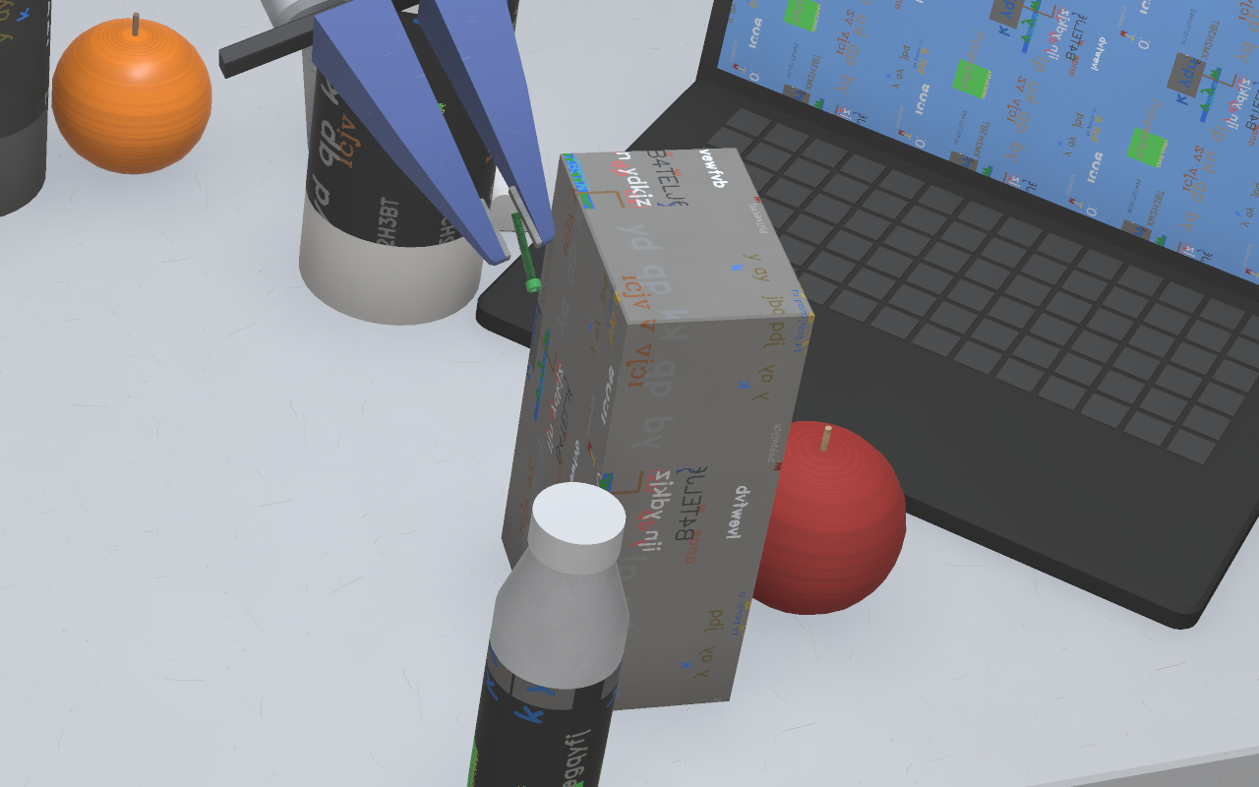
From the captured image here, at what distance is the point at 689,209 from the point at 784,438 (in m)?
0.084

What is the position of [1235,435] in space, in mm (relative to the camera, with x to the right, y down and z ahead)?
(248, 17, 1317)

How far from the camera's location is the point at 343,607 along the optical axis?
3.877ft

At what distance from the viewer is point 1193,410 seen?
1324mm

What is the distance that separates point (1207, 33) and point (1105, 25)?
0.045 m

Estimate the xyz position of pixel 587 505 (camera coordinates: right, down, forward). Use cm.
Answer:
(-1.3, 3.6, 103.0)

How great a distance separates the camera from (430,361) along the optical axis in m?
1.300

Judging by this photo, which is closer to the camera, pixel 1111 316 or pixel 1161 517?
pixel 1161 517

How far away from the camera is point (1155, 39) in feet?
4.466

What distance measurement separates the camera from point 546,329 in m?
1.141

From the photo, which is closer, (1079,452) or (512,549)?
(512,549)

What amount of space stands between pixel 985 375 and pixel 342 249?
0.879 ft

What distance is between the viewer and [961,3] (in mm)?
1394

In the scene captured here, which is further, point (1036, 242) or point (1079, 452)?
point (1036, 242)

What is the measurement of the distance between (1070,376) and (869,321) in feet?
0.282

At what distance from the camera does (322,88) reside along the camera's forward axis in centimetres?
127.0

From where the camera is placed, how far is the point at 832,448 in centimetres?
118.5
